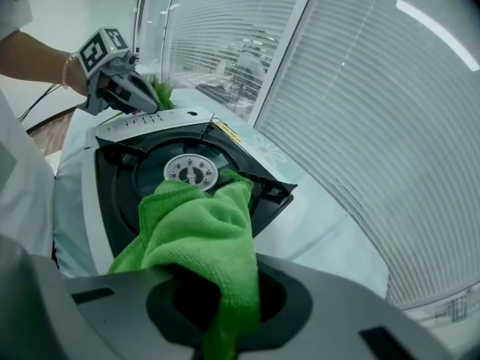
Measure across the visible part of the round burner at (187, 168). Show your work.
Real size: about 7.0 cm
Endpoints: (166, 162), (218, 178)
Size in pixels = sqrt((218 - 166)^2 + (178 - 162)^2) = 54 px
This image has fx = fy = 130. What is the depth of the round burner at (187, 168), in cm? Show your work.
Distance = focal length * real size / size in pixels = 130 * 7.0 / 54 = 16.9 cm
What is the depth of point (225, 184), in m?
0.17
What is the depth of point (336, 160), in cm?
33.9
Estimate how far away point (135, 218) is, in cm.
11.1
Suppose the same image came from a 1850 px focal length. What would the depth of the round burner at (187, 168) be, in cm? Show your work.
Distance = focal length * real size / size in pixels = 1850 * 7.0 / 54 = 239.8 cm
